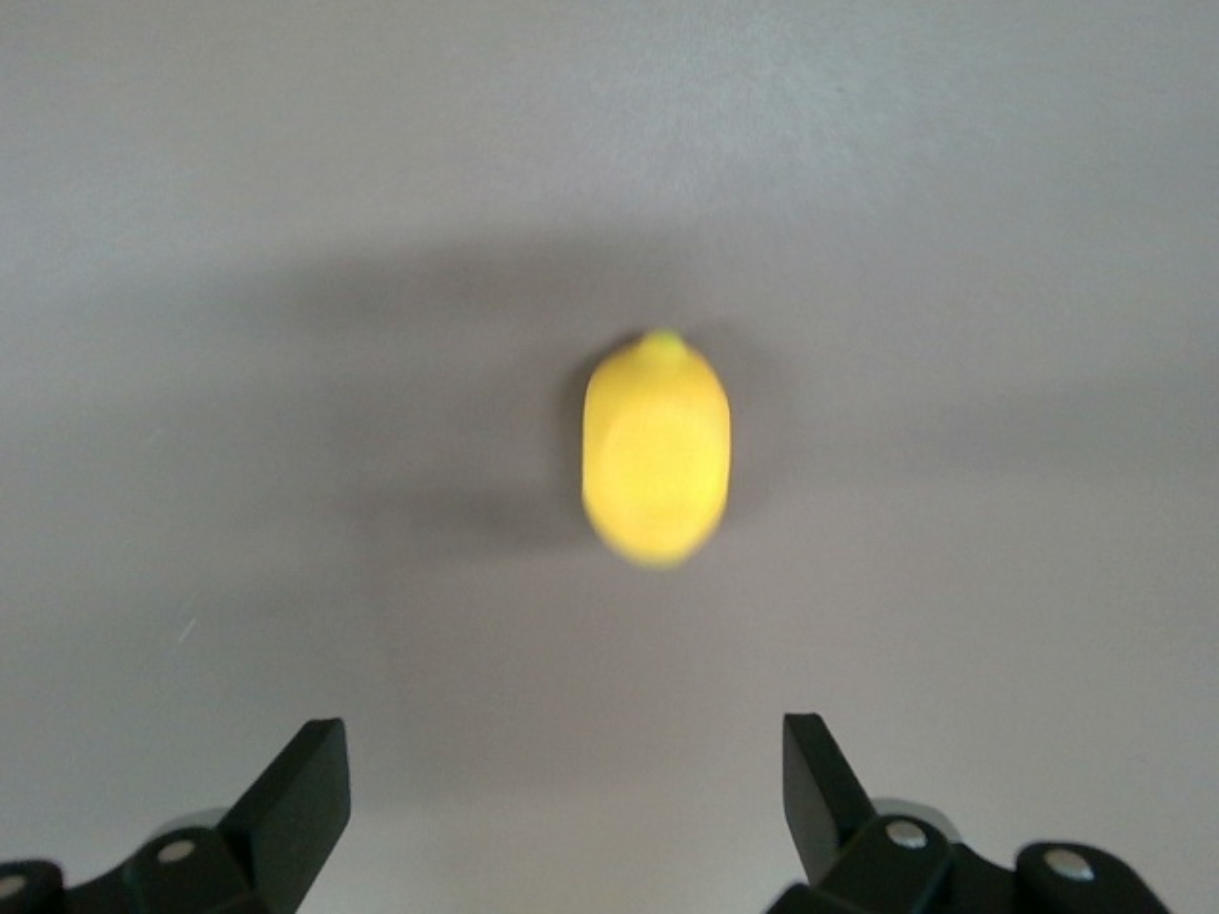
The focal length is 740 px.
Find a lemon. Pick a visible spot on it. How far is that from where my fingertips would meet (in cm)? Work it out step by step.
Where the fingertips would meet: pixel (565, 728), depth ~ 16.4 cm
Lemon: pixel (658, 423), depth ~ 26.5 cm
Forward = object depth - fingertip depth = 26.5 - 16.4 = 10.1 cm
Right of the fingertips ~ 2.6 cm
Down from the fingertips ~ -7.3 cm
Distance = sqrt(forward**2 + right**2 + down**2) = sqrt(10.1**2 + 2.6**2 + (-7.3)**2) = 12.7 cm
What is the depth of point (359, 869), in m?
0.416
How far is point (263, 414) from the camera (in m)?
0.323
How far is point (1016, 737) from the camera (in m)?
0.379
